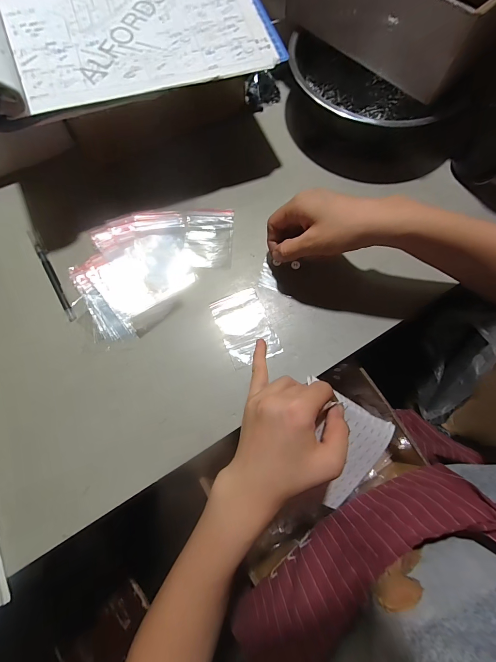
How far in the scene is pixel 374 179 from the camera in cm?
47.2

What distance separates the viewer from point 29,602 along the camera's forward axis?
75.3 centimetres

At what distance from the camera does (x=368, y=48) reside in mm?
380

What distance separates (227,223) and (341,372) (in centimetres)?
26.1

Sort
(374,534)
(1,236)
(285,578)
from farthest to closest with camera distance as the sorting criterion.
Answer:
(1,236), (285,578), (374,534)

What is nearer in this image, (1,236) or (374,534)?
(374,534)

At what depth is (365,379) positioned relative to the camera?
0.391 meters

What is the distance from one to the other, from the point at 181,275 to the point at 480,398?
683 mm

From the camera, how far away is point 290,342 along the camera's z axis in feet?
1.137

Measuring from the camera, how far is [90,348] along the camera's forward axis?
0.340 m

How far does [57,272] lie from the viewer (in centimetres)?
37.5

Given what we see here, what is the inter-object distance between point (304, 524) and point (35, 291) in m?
0.455

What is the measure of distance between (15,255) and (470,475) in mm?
574

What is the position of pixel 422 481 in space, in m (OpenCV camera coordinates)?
(0.172, 0.148, 0.292)

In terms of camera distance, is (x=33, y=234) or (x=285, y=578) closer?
(x=285, y=578)

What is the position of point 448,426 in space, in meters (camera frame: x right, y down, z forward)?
(0.486, 0.232, 0.721)

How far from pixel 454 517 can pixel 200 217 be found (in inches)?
16.07

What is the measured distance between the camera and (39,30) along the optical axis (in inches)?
12.29

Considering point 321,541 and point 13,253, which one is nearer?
point 321,541

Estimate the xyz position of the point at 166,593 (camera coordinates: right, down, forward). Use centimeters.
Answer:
(-7.4, 24.1, 27.3)

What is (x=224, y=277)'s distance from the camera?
375 millimetres

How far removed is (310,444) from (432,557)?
122 millimetres

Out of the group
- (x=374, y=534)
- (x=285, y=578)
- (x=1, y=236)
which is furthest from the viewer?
(x=1, y=236)
